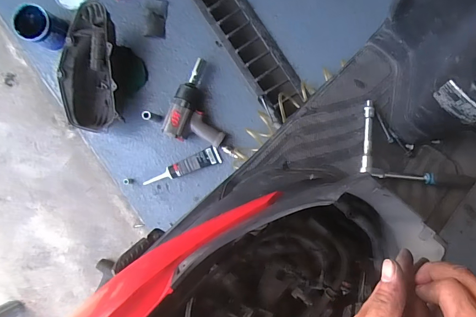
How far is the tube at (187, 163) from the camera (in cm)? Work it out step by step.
Opposite edges: (143, 182), (220, 155)
Physical size ≈ 25.1 cm
Apparent size = √((220 − 143)² + (182 − 155)²) = 82 px
Focal length ≈ 330 px
Depth = focal length × physical size / apparent size = 330 × 25.1 / 82 = 101.0 cm
